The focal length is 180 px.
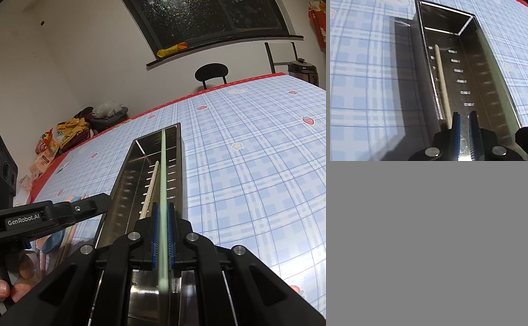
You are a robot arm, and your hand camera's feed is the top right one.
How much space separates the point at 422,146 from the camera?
0.155m

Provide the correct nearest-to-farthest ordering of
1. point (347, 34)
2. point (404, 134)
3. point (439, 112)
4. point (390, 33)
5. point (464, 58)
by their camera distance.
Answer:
point (439, 112) < point (404, 134) < point (347, 34) < point (390, 33) < point (464, 58)

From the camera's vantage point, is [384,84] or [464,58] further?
[464,58]

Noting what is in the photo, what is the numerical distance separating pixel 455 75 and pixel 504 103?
7.0 centimetres

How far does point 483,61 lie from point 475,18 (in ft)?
0.231

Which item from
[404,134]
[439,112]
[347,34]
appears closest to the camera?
[439,112]

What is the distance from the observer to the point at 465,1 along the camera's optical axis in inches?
13.79

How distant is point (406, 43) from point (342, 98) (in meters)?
0.107

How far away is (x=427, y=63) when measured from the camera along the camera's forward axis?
0.511 ft

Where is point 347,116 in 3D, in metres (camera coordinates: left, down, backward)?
(0.074, 0.032, -0.143)

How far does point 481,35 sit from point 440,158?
0.618 ft

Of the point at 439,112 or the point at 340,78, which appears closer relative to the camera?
the point at 439,112

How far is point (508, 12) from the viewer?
43.2 centimetres

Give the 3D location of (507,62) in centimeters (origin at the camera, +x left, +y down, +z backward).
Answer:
(-13.9, -3.3, -28.8)

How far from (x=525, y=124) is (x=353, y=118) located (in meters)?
0.223

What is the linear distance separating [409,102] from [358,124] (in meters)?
0.056

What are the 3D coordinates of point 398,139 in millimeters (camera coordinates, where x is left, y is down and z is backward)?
(29, 53, -151)

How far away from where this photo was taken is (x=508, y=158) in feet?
0.222

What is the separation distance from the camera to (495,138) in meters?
0.086

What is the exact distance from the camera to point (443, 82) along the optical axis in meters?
0.201

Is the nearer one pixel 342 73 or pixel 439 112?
pixel 439 112

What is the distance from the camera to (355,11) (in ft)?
0.688

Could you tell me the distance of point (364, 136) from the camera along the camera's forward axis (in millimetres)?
140
